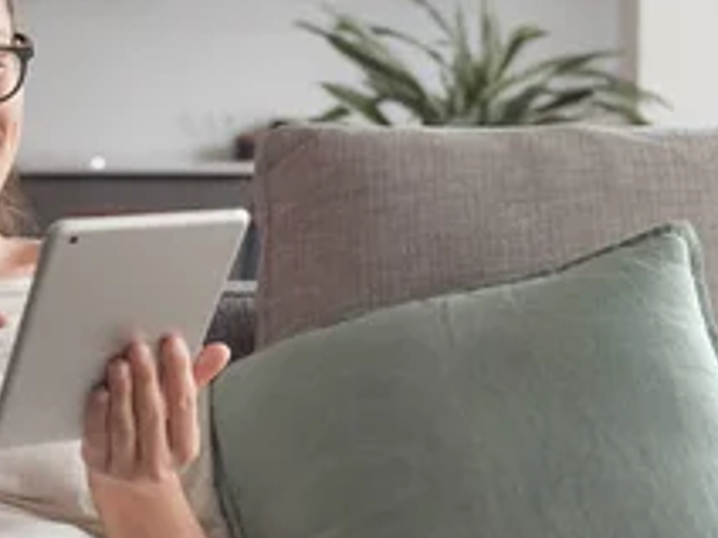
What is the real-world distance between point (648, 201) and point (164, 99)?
6496 mm

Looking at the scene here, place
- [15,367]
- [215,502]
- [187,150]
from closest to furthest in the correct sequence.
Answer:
[15,367] < [215,502] < [187,150]

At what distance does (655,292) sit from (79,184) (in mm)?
5746

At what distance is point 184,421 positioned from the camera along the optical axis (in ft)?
6.33

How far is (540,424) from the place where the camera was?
6.69 feet

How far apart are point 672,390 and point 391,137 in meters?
0.40

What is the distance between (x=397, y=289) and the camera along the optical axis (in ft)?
7.36

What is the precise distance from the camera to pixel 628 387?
2.06m

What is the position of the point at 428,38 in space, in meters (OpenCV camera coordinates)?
(0.25, -0.83, 8.82)

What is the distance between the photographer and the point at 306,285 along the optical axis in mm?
2278

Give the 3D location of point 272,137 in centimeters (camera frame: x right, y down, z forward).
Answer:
(-8, -13, 237)

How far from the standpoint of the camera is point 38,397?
1.82 metres

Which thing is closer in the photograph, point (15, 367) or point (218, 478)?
point (15, 367)

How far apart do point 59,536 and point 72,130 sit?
686cm

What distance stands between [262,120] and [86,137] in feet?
2.06

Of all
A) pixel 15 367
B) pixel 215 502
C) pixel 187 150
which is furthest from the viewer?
pixel 187 150

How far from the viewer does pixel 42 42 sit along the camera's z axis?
863 cm

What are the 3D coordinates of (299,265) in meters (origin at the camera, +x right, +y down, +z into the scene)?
(-0.06, 0.00, 2.29)

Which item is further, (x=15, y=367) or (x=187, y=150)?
(x=187, y=150)

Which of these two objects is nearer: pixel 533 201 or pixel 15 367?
pixel 15 367

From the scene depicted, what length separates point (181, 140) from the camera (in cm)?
870

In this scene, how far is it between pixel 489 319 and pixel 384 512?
0.20 metres

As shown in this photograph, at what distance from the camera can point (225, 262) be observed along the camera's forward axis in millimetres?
1864
